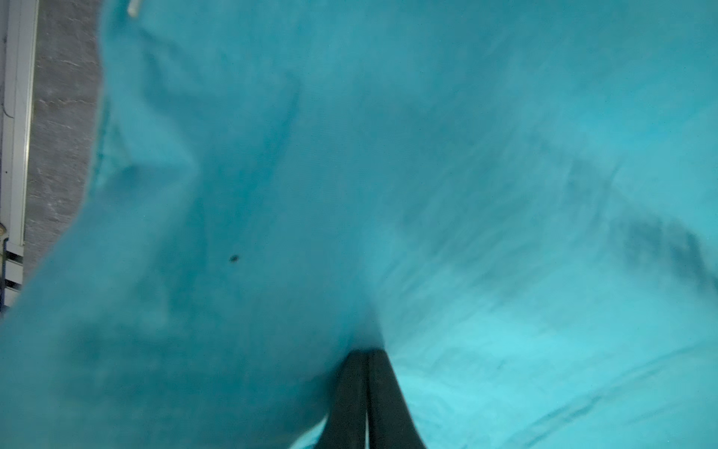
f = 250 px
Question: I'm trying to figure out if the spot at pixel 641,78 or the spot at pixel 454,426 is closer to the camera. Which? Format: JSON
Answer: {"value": "spot at pixel 641,78"}

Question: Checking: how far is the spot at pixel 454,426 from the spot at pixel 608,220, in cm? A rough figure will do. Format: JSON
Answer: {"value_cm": 10}

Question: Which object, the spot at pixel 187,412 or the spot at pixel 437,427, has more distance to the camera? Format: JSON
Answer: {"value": "spot at pixel 187,412"}

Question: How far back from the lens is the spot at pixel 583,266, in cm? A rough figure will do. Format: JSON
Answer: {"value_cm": 9}

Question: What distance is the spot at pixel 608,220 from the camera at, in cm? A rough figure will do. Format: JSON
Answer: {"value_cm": 9}

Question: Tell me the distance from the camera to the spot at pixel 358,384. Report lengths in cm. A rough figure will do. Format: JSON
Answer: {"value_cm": 8}

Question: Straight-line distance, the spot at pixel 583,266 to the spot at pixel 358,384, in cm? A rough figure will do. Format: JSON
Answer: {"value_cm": 9}

